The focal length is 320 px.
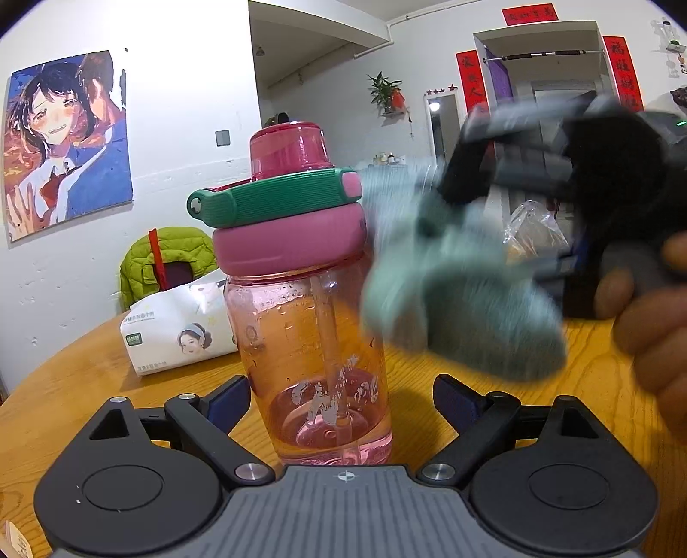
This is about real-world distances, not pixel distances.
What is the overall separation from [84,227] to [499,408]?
160.8 centimetres

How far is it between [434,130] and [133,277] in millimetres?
2573

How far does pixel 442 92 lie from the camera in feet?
7.44

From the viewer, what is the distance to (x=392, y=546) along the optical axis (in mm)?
41

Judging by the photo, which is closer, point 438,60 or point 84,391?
point 84,391

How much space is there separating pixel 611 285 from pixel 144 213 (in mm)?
1642

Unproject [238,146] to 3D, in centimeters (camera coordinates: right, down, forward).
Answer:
(-61.7, -87.7, 158.1)

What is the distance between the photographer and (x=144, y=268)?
116.4 centimetres

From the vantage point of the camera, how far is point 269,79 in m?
3.25

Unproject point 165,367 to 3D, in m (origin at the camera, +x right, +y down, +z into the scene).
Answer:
(-0.199, 0.072, 0.305)

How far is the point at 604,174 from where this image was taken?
7.9 centimetres

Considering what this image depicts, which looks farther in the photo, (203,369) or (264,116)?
(264,116)

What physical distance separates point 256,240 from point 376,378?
0.248 ft

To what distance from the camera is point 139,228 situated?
4.133 ft

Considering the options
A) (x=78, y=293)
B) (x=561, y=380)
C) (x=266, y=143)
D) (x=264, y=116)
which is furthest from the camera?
(x=264, y=116)

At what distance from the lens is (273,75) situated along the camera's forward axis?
10.333 ft

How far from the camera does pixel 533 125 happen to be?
83 millimetres

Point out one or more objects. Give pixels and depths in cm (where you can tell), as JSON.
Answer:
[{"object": "green chair", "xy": [165, 262], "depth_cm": 122.6}, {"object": "anime poster", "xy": [64, 142]}, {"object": "plant", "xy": [384, 92], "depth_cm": 254.1}, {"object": "doorway", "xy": [554, 77], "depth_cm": 234.3}, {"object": "grey switch", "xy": [222, 137], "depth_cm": 149.6}]
